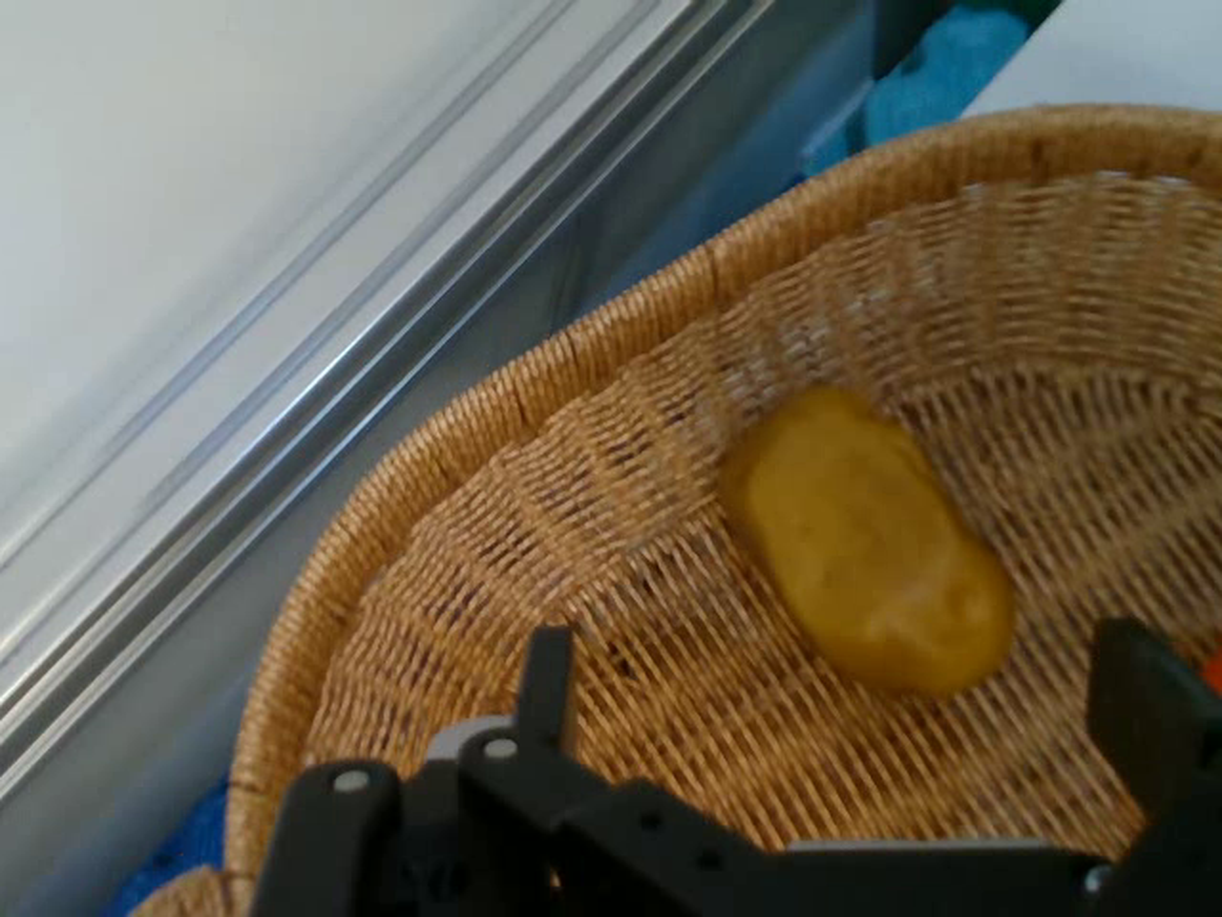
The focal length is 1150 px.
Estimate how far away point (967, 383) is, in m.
0.357
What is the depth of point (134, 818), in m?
0.530
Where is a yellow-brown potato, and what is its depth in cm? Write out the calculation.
Position in the image: (867, 543)
Endpoints: (773, 413), (965, 688)
Span in the image = √((965 - 773)² + (688 - 413)²) = 335 px
True span ≈ 9.2 cm
Depth = focal length · true span / span in the image = 1150 · 9.2 / 335 = 31.6 cm
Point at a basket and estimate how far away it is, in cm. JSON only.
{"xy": [571, 373], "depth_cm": 31.8}
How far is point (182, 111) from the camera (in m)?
0.424
